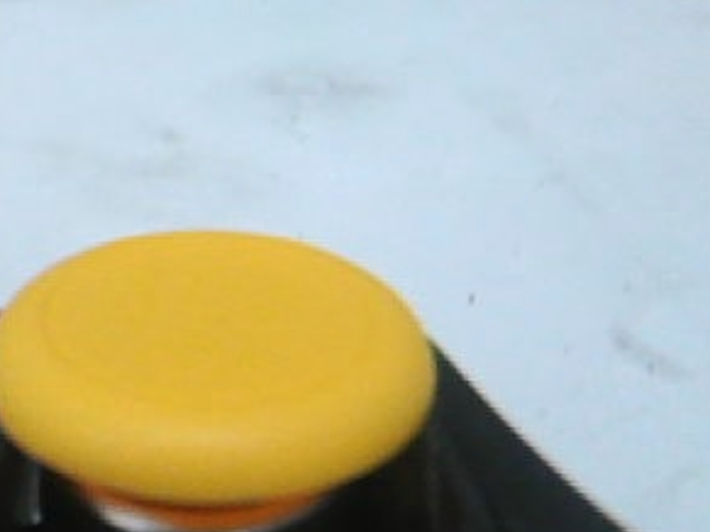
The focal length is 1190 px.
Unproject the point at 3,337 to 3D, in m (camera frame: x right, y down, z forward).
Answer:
(-0.031, 0.006, 0.103)

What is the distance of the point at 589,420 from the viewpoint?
23.8 centimetres

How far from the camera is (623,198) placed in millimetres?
289

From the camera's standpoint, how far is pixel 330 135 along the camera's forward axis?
11.48 inches

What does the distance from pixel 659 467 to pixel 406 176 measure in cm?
8.8

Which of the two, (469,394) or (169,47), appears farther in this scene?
(169,47)

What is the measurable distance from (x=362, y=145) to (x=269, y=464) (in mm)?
201

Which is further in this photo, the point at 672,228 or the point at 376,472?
the point at 672,228

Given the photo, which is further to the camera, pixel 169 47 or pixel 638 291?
pixel 169 47

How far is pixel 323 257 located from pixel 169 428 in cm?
3.1

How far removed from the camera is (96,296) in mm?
109

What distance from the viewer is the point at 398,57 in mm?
320

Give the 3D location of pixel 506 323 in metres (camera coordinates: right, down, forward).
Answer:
(0.031, 0.011, 0.253)

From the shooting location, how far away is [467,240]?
0.888 feet

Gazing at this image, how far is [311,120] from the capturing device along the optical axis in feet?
0.967

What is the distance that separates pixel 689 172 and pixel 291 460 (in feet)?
0.735

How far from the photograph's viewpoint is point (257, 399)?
9.8cm

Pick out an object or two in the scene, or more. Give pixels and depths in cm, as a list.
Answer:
- button (208, 367): 10.1 cm
